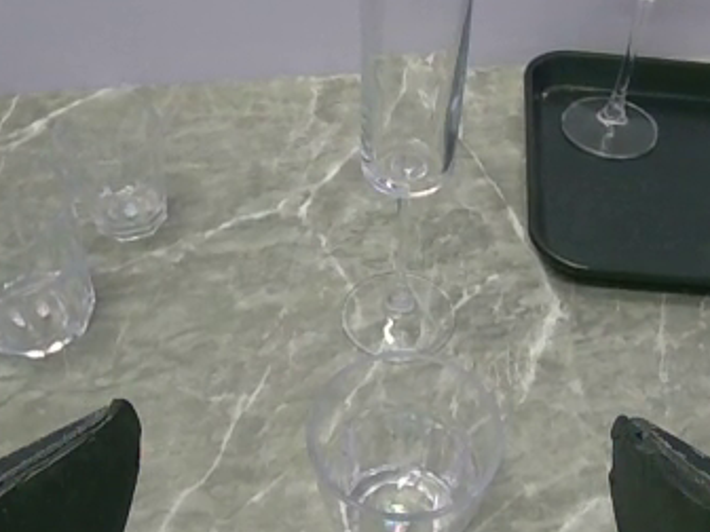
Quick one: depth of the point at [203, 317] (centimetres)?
50.6cm.

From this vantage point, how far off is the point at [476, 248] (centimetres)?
54.5cm.

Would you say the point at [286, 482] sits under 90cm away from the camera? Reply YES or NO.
YES.

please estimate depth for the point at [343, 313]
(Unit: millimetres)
507mm.

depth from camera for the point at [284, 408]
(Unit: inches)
18.1in.

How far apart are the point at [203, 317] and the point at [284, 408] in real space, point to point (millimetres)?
84mm.

